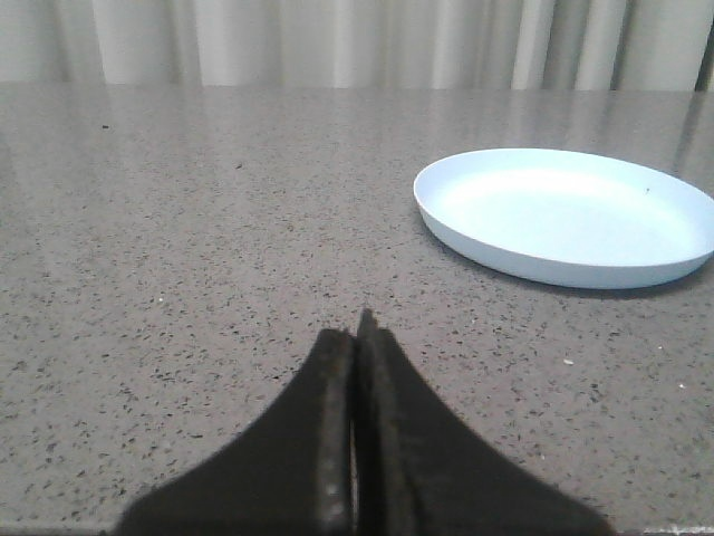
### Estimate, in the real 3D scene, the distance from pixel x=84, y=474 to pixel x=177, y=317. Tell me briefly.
Pixel x=84, y=474 and pixel x=177, y=317 are 8.7 centimeters apart.

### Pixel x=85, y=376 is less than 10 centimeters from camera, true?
no

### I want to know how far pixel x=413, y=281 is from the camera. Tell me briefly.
The depth of pixel x=413, y=281 is 28.8 centimeters.

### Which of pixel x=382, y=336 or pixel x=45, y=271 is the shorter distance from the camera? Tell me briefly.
Between pixel x=382, y=336 and pixel x=45, y=271, the one that comes first in depth is pixel x=382, y=336.

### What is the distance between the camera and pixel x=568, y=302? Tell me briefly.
The depth of pixel x=568, y=302 is 27.4 centimeters.

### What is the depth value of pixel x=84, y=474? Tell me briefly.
Relative to the camera, pixel x=84, y=474 sits at a depth of 18.0 centimeters.

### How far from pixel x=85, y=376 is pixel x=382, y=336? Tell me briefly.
Between pixel x=382, y=336 and pixel x=85, y=376, the distance is 16.1 centimeters.

